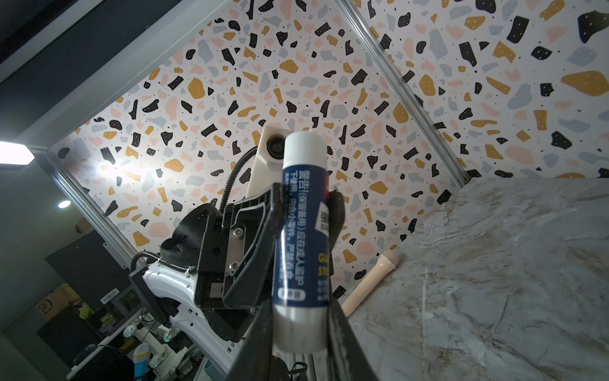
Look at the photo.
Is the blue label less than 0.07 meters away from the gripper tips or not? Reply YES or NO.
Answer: YES
